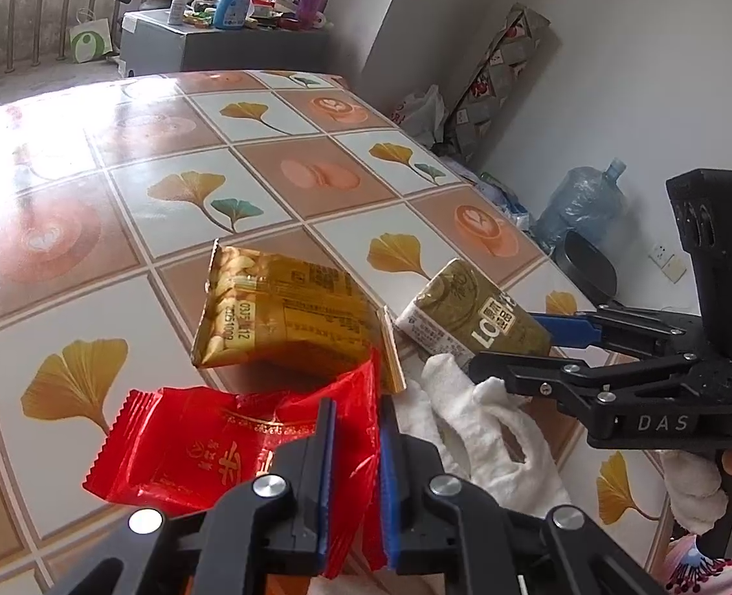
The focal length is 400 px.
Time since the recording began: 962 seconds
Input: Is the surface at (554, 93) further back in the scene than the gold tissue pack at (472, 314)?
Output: yes
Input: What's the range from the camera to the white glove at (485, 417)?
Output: around 16.3 centimetres
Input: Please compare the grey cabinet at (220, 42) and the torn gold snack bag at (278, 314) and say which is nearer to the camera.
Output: the torn gold snack bag
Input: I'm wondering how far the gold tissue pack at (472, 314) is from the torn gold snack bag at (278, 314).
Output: around 9.4 centimetres
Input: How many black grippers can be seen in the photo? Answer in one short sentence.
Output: There are two black grippers in view.
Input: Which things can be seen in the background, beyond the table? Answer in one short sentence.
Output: Beyond the table there are a grey cabinet with items on top, a clear blue water jug, plastic bags and wall outlets.
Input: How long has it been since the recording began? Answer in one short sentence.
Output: It has been 962 seconds since the recording began.
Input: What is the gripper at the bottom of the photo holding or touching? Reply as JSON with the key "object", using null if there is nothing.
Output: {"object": "red shiny wrapper"}
